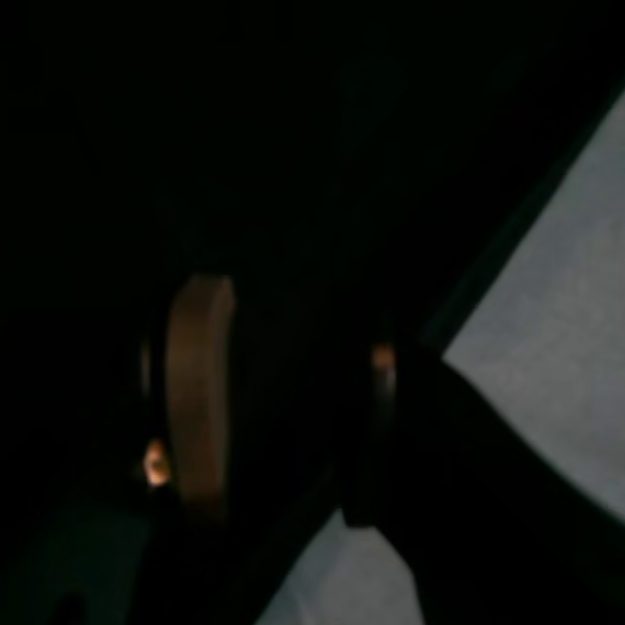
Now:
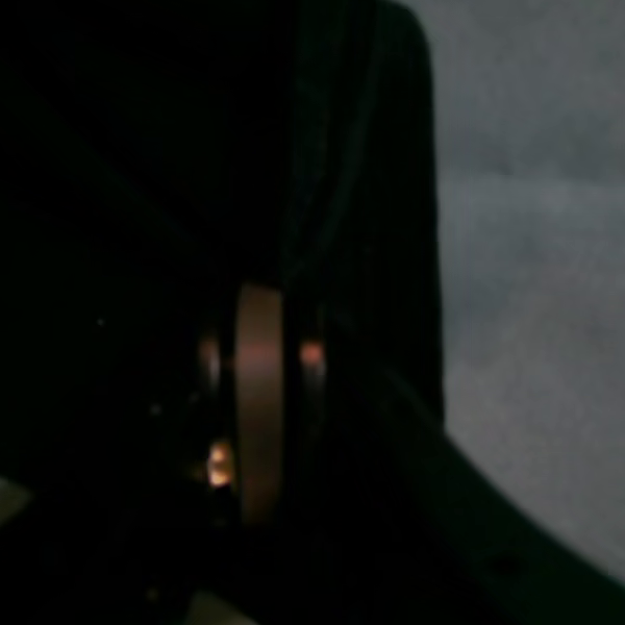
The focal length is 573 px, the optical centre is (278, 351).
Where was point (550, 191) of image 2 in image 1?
out of view
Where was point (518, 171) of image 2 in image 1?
out of view
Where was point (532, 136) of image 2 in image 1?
out of view
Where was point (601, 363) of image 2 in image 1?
out of view
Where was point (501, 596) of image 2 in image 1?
on the gripper
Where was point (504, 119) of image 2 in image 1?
out of view
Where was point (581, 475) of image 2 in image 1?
out of view
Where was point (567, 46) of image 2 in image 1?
out of view
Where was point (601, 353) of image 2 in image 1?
out of view
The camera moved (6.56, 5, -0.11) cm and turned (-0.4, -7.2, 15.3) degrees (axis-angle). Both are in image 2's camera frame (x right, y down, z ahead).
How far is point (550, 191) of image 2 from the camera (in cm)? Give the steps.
In image 1: out of view, so can't triangulate
Depth ≈ 14.2 cm
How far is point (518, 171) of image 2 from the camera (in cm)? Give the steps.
In image 1: out of view, so can't triangulate
Depth ≈ 14.3 cm
